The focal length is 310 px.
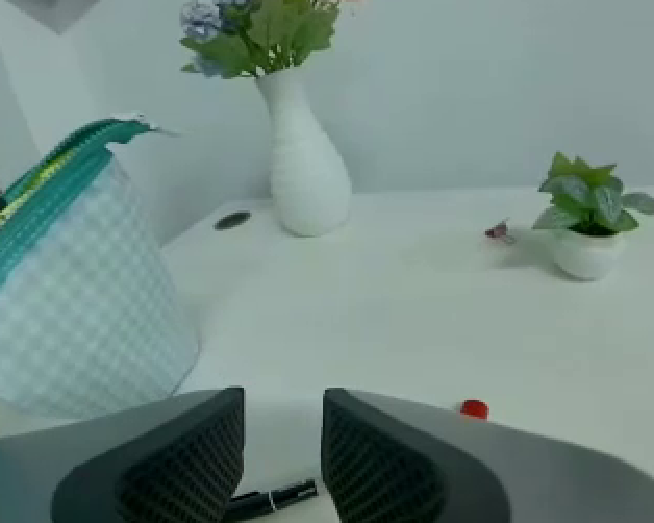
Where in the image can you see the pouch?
[71, 288]

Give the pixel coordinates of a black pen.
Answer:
[265,496]

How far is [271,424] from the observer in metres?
0.189

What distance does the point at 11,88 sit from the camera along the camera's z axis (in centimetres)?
46.4

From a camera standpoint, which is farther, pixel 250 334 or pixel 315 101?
pixel 315 101

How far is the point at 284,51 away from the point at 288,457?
0.353 m

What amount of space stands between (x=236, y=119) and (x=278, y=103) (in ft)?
1.114

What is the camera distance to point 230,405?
0.323 ft

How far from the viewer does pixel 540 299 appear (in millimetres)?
225

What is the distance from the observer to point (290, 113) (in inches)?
12.86

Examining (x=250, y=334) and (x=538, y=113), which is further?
(x=538, y=113)

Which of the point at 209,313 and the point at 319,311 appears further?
the point at 209,313

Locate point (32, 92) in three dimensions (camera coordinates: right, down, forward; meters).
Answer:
(-0.716, -0.410, 0.508)

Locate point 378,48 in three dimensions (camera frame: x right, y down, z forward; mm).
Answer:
(99, -368, 483)

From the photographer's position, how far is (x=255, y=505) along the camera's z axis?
0.137 meters

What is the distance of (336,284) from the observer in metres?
0.304

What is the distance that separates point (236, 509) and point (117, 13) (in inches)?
35.39

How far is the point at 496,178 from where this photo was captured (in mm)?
565

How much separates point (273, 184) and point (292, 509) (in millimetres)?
330
